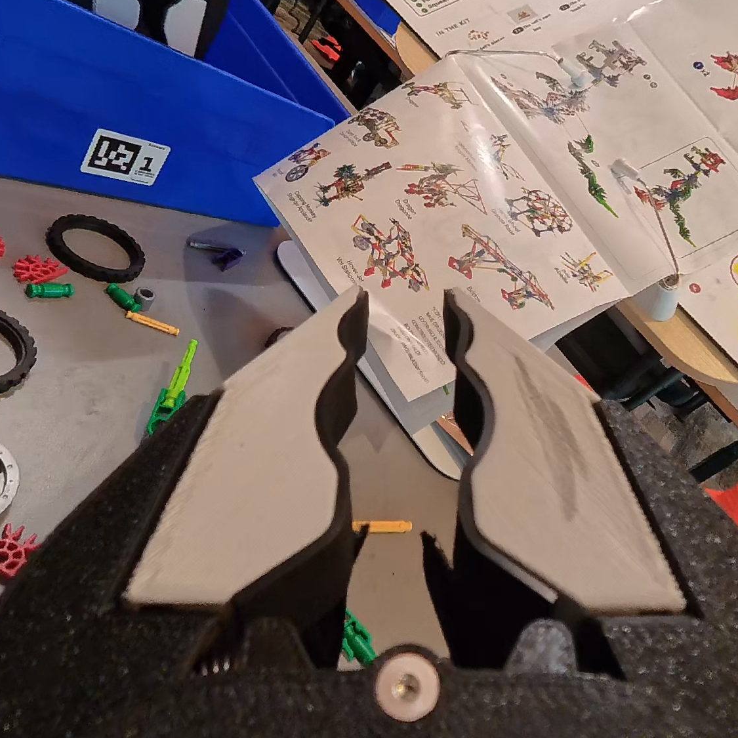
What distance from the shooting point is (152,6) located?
30.5cm

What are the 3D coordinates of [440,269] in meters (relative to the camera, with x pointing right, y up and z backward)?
(0.036, 0.048, -0.246)

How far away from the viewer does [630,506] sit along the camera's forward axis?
7.3cm

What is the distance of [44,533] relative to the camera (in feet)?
0.64

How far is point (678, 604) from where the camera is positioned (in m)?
0.06

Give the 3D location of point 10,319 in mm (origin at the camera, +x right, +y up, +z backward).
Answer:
(-144, 22, -230)

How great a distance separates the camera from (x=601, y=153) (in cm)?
31.7

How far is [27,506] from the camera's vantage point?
0.20 meters

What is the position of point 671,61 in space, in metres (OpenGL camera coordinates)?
(0.210, 0.213, -0.337)

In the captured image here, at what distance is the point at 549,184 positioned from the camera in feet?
0.95

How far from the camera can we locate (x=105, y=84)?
0.26 m

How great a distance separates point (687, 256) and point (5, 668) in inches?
13.39

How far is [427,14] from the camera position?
0.36 metres
